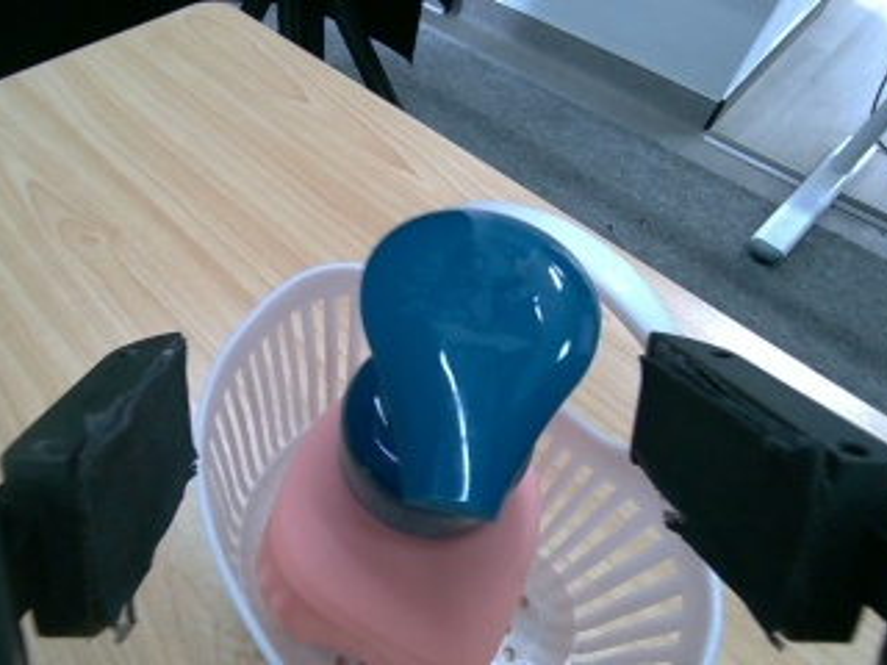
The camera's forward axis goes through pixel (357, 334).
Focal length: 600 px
Can you work out the 3D position of the blue bulb-shaped knob relative to the camera? Please use x right, y up, z backward and give the numbers in cm.
1.6, 0.3, -7.8
What translation vector, in cm, points from the camera to the pink bottle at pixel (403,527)? Axes: x right, y up, z backward.
0.9, -3.7, -11.5
